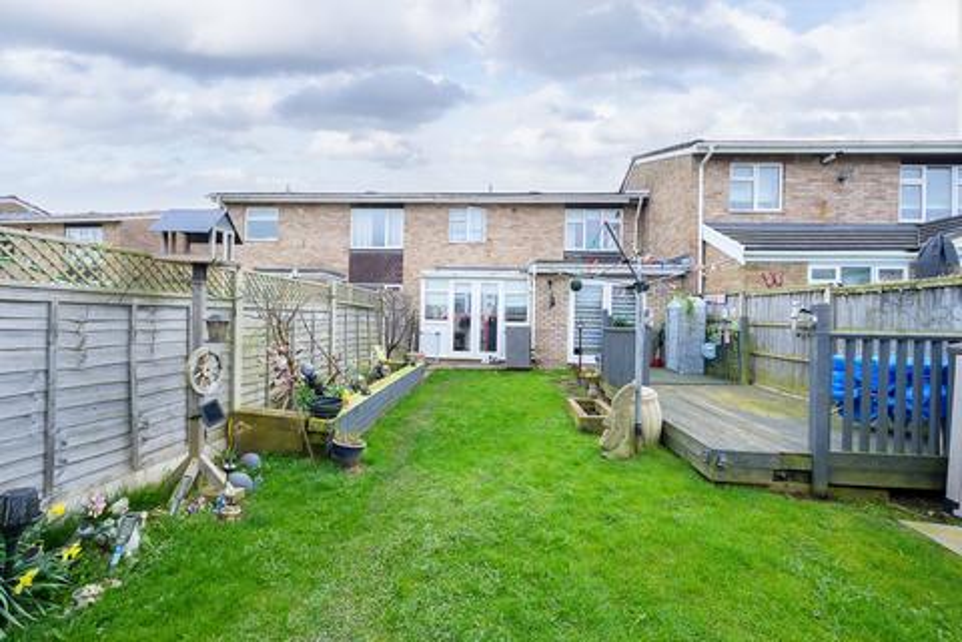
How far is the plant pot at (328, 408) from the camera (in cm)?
569.1
